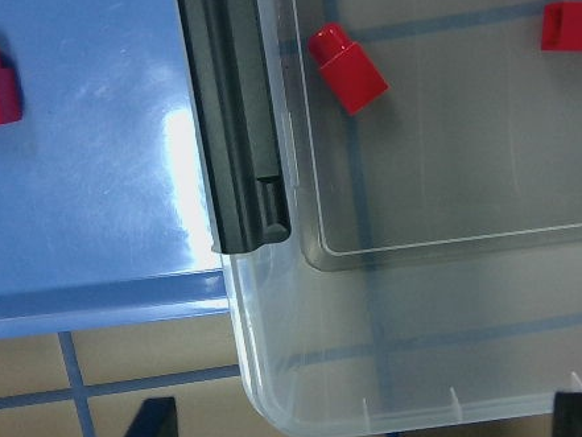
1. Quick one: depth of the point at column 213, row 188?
Roughly 0.278 m from the viewpoint.
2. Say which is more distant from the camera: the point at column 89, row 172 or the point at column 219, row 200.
My answer is the point at column 89, row 172.
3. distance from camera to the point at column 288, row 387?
About 0.321 m from the camera.
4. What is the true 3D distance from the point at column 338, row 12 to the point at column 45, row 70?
It comes to 0.210 m.
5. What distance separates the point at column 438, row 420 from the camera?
The point at column 438, row 420 sits about 0.308 m away.
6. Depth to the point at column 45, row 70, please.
0.432 m from the camera.
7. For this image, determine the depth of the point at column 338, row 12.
Estimated at 0.413 m.
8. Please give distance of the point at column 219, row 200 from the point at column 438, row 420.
~0.155 m
